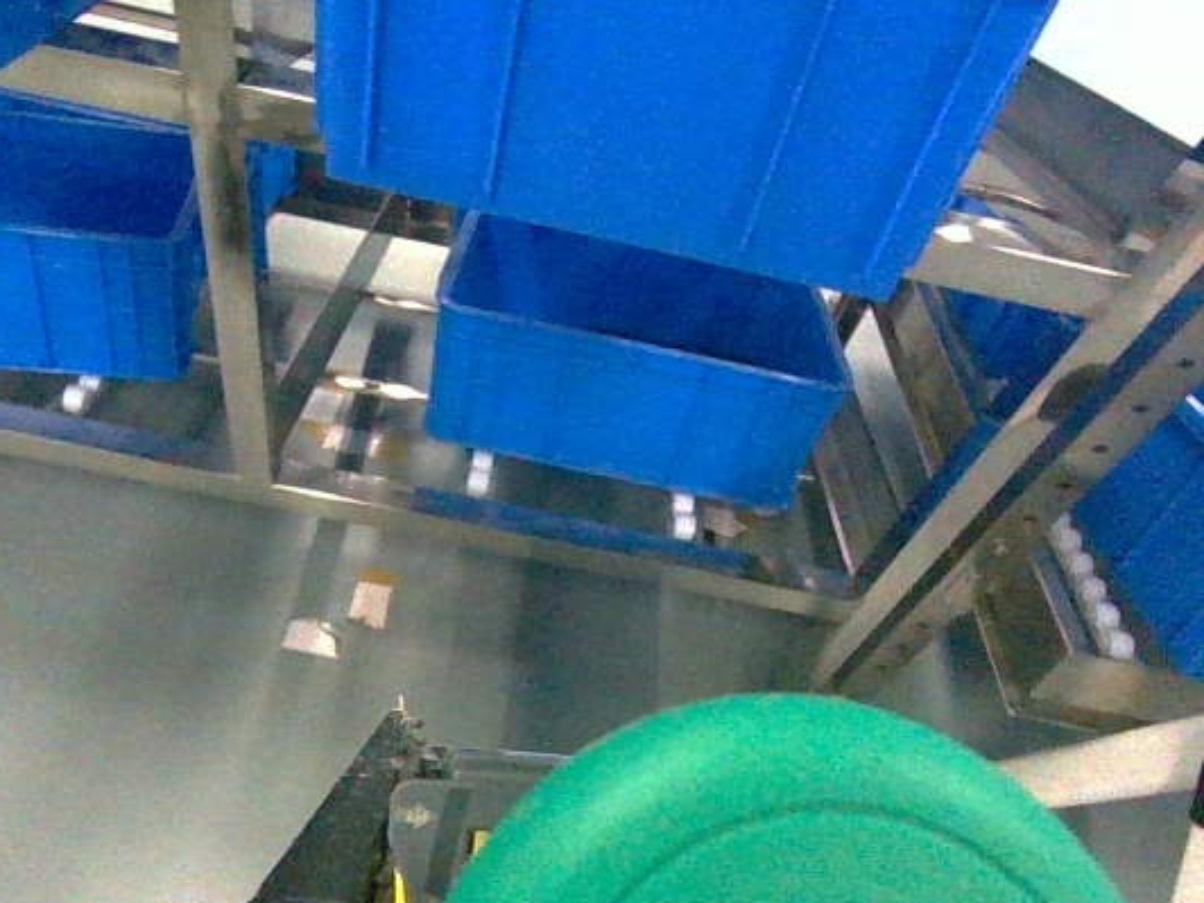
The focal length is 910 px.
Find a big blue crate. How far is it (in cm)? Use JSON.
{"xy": [587, 356], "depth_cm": 90.8}
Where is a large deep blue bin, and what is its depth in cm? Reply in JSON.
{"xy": [768, 125], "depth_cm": 43.5}
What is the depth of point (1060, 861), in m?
0.07
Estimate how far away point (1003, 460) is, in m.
0.77
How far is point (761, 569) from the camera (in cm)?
94.7
